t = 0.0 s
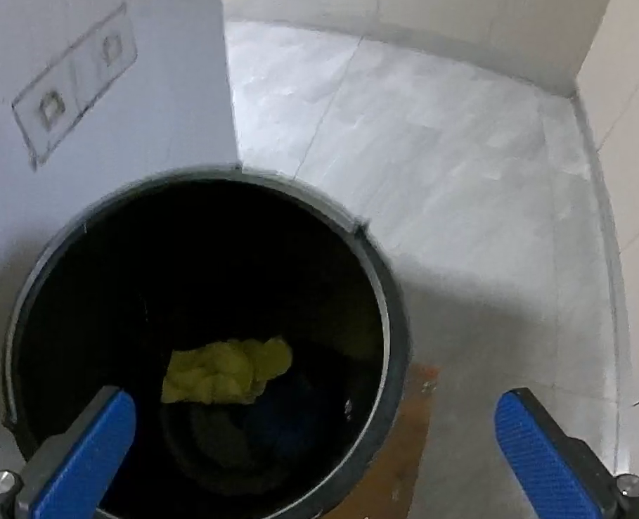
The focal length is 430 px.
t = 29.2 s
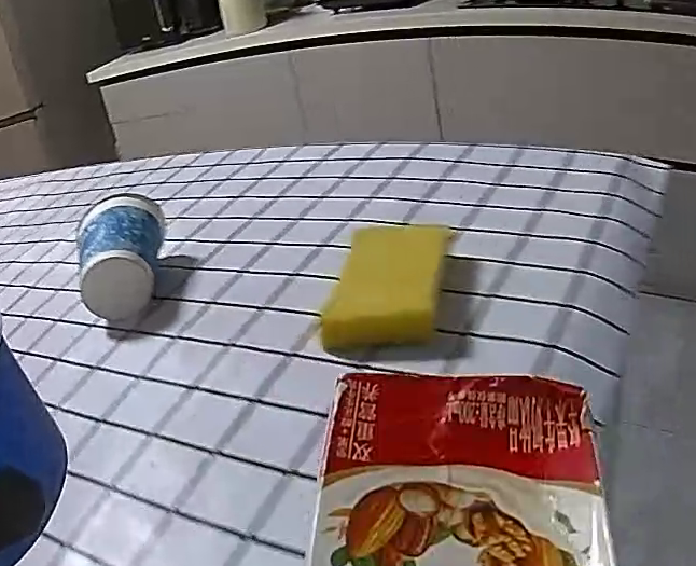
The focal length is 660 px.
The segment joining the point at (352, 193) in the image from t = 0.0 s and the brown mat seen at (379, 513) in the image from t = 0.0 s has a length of 34.9 in.
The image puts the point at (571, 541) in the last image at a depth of 3.8 in.
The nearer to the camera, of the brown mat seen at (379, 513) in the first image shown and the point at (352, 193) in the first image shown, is the brown mat seen at (379, 513) in the first image shown.
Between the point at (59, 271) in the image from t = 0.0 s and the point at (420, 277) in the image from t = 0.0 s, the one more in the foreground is the point at (59, 271) in the image from t = 0.0 s.
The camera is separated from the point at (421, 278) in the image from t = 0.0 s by 40.1 in.
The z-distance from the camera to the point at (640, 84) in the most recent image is 56.0 in.
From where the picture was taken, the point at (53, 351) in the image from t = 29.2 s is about 17.4 in away.
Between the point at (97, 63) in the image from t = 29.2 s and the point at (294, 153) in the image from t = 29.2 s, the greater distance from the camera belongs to the point at (97, 63) in the image from t = 29.2 s.
